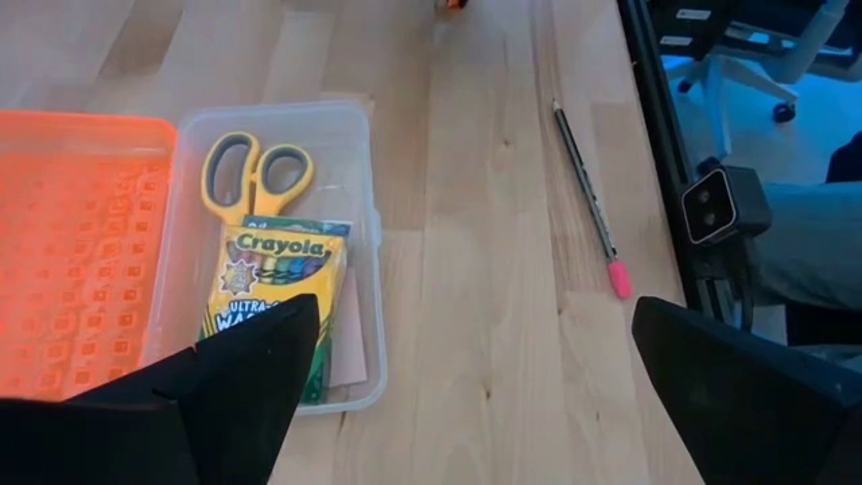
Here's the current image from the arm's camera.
If a hand at the photo's centre retreats from the scissors, does it go right or left?
A: right
B: left
A
If the camera pans steadily, which direction, left or right, keeps the scissors in view the longest?
A: left
B: right
A
